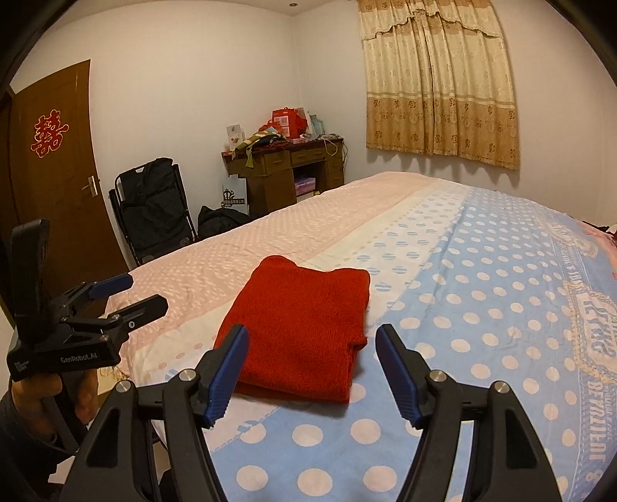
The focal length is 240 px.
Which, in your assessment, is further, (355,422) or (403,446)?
(355,422)

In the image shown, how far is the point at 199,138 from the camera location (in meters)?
1.724

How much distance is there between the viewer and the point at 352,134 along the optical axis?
7.361 ft

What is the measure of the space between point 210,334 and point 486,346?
1.302 feet

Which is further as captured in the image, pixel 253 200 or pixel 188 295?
pixel 253 200

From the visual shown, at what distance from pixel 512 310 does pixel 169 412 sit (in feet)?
1.523

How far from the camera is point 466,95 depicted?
1.283 metres

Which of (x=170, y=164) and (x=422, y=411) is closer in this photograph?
(x=422, y=411)

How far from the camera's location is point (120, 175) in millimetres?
1280

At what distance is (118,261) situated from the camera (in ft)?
4.698

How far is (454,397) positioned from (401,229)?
59.5cm

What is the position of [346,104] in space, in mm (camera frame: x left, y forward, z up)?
(-383, 2103, 1741)

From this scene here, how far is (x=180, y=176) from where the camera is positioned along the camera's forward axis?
163.4 centimetres

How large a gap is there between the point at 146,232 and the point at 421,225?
6.015ft

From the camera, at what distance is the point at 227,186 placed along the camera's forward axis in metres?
2.031

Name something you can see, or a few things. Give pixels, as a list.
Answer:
- brown door (58, 166)

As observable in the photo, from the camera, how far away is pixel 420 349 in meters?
0.266

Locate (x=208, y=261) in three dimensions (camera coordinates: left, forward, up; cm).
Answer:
(23.8, 51.9, 1.1)
